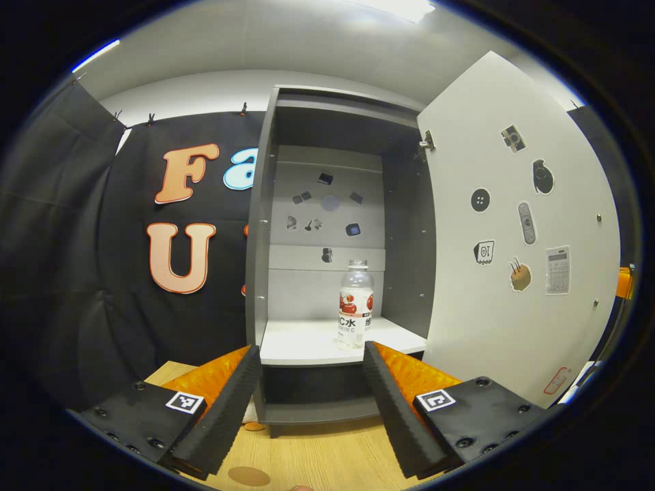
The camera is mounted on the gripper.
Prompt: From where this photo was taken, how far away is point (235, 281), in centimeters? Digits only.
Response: 74.7

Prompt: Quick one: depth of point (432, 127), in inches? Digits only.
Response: 16.2

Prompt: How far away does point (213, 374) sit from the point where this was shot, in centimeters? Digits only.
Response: 9.1

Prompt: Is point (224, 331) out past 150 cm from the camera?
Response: No

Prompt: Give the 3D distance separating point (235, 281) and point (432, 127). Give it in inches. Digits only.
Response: 32.6

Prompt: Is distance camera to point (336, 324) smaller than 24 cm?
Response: No

